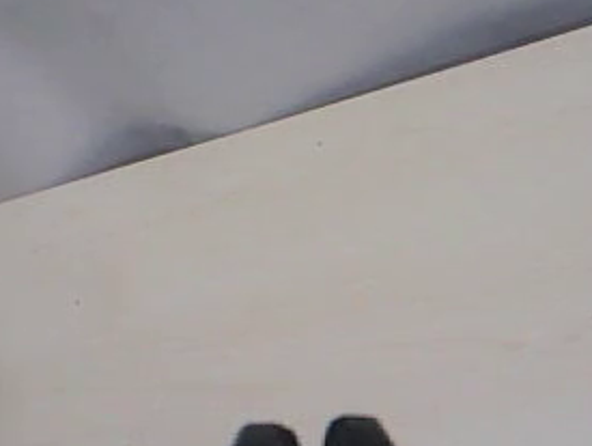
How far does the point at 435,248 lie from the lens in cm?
50.0

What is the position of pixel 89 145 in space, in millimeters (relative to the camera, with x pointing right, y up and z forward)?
(-122, 46, 624)

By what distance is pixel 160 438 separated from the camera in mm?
508

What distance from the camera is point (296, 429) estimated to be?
0.363 ft

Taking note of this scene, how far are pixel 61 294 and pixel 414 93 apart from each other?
0.733ft

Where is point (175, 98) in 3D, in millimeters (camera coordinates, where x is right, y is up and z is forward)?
(-67, 70, 592)

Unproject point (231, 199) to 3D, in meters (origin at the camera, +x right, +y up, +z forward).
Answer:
(-0.035, 0.013, 0.575)

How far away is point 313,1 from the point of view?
53.4 cm

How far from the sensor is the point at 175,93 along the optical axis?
1.930ft

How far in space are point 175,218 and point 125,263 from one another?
3.7 cm

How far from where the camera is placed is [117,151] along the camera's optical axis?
63.0 cm

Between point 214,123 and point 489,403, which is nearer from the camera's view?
point 489,403

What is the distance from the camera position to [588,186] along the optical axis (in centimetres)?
48.4

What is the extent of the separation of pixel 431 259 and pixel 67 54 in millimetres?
224

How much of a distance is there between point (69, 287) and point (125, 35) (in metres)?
0.144

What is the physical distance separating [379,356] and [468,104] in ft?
0.468

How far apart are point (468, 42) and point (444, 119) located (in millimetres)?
47

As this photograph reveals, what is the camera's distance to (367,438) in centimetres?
10.9

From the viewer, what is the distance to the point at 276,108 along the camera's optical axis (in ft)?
1.959
